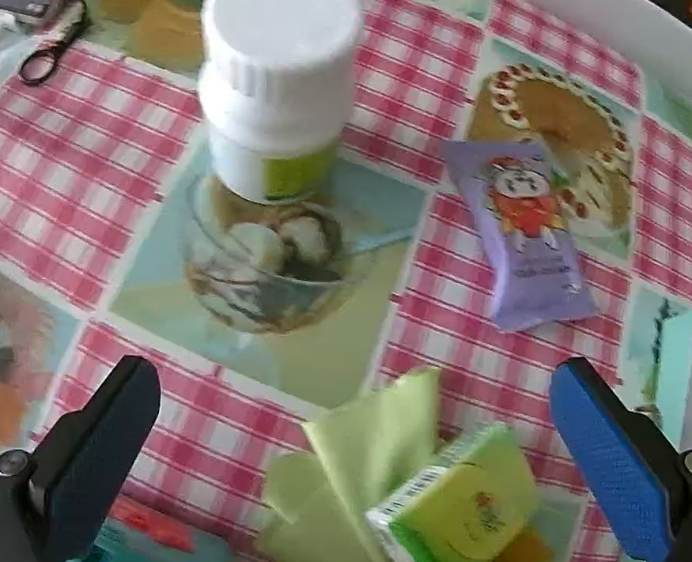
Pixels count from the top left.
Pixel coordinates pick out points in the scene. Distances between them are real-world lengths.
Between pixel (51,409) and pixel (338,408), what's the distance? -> I'd say 12.4 centimetres.
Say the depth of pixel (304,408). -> Roughly 19.5 centimetres from the viewpoint.
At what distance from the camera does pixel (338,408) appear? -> 19.7 centimetres, roughly.
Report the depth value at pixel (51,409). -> It's roughly 17.6 centimetres from the lens.
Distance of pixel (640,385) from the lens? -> It's 22.2 centimetres away.
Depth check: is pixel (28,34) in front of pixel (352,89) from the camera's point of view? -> No
